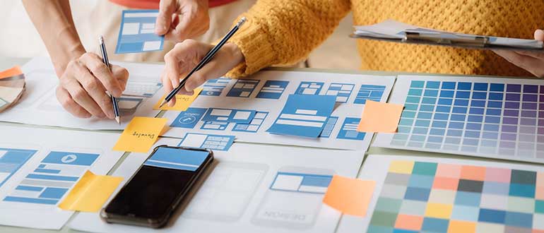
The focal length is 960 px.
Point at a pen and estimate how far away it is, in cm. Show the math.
Position in the image: (204, 60)
Edges: (159, 106), (245, 18)
Span in the image = sqrt((245 - 159)**2 + (106 - 18)**2) = 123 px
Real span ~ 17.6 cm
Distance = focal length * real span / span in the image = 960 * 17.6 / 123 = 137.4 cm
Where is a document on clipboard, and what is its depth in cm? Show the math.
Position in the image: (439, 37)
Edges: (355, 30), (543, 46)
Span in the image = sqrt((543 - 355)**2 + (46 - 30)**2) = 189 px
Real span ~ 24.6 cm
Distance = focal length * real span / span in the image = 960 * 24.6 / 189 = 125.0 cm
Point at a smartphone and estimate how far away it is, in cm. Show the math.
Position in the image: (158, 187)
Edges: (109, 222), (205, 149)
Span in the image = sqrt((205 - 109)**2 + (222 - 149)**2) = 121 px
Real span ~ 14.3 cm
Distance = focal length * real span / span in the image = 960 * 14.3 / 121 = 113.5 cm
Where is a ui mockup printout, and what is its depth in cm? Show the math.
Position in the image: (270, 100)
Edges: (164, 115), (385, 100)
Span in the image = sqrt((385 - 164)**2 + (115 - 100)**2) = 222 px
Real span ~ 30.4 cm
Distance = focal length * real span / span in the image = 960 * 30.4 / 222 = 131.5 cm
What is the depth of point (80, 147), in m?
1.257
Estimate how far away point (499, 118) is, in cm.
122.2
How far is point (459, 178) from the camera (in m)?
1.113
